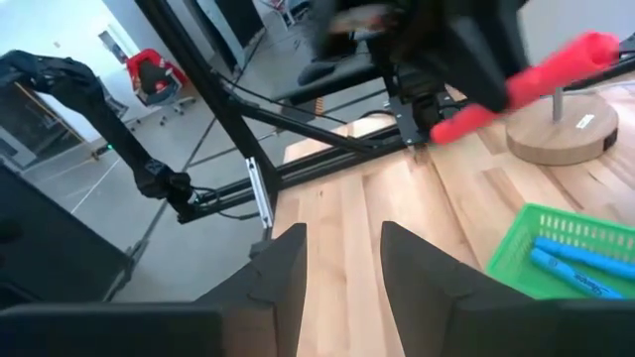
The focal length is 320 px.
(1) For the gripper to line up with the green basket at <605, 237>, what vertical move in the gripper's own frame is needed?
1. 121 millimeters down
2. 121 millimeters up
Solution: 1
(2) from the fingertips, is the red marker at <587, 56> under 200 millimeters away
1. Yes
2. No
Solution: 1
(3) To center the blue marker at <546, 261> on the gripper's axis, what sideways and vertical motion is required?
1. 256 millimeters to the right, 160 millimeters up
2. 256 millimeters to the right, 160 millimeters down
3. 256 millimeters to the left, 160 millimeters up
4. 256 millimeters to the left, 160 millimeters down
Solution: 2
(4) How far back from the lens is the blue marker at <546, 261>?
1. 366 millimeters
2. 168 millimeters
Solution: 1
(5) Please say if the green basket is on the left or right of the tool.
1. left
2. right
Solution: 2
(6) The green basket: how far in front of the fingers, along the direction the hand points?
1. 107 millimeters
2. 202 millimeters
Solution: 2
